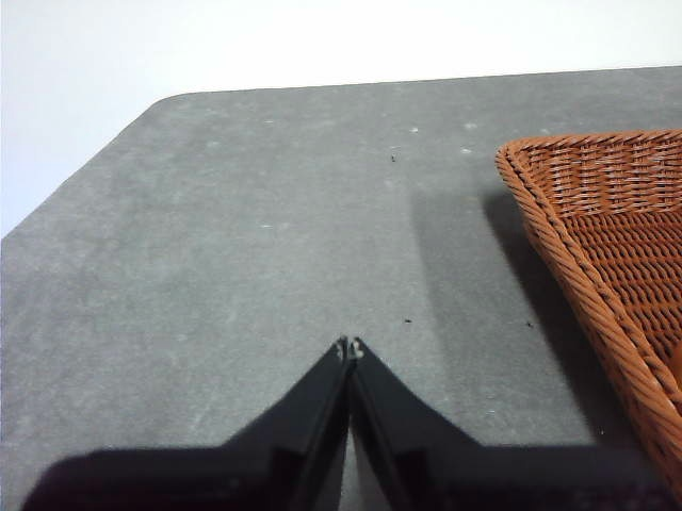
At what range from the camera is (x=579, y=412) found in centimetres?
24.0

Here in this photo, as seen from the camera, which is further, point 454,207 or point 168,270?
point 454,207

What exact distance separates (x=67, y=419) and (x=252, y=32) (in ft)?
1.957

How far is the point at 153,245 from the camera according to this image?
0.388 meters

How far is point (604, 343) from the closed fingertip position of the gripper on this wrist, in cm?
13.0

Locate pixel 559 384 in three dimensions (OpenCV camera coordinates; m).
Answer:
(0.110, 0.067, 0.254)

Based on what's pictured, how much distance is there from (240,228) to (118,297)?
109mm

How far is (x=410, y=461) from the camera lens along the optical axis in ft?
0.212

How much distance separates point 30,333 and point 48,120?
0.565 m

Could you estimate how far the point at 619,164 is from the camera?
36.5 cm

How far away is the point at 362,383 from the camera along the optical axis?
0.102 metres

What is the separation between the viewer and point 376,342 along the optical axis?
28.7 centimetres

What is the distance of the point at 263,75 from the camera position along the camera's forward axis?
723mm

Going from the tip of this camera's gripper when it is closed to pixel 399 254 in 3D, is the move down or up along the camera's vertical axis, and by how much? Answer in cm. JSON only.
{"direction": "up", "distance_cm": 2.8}

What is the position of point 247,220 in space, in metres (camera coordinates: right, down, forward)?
(-0.086, -0.030, 0.413)

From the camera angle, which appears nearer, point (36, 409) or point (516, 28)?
point (36, 409)

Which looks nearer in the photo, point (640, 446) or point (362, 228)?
point (640, 446)

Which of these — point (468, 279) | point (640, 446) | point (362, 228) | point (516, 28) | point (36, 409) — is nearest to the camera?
point (640, 446)

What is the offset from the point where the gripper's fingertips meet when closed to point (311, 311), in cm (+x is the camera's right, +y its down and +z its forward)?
(-2.4, 0.9, 18.0)

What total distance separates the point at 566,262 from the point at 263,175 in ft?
1.067

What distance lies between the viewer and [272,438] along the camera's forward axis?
0.264ft

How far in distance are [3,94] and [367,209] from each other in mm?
638

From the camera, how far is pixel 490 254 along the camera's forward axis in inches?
13.83

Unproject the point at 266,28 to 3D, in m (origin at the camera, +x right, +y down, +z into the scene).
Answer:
(-0.116, -0.324, 0.689)

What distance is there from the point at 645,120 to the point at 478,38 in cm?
27.0

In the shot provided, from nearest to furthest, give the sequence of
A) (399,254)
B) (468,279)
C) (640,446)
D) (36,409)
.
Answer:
(640,446) < (36,409) < (468,279) < (399,254)

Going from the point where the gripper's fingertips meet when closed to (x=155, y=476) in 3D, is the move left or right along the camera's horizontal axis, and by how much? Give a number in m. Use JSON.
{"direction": "left", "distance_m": 0.021}
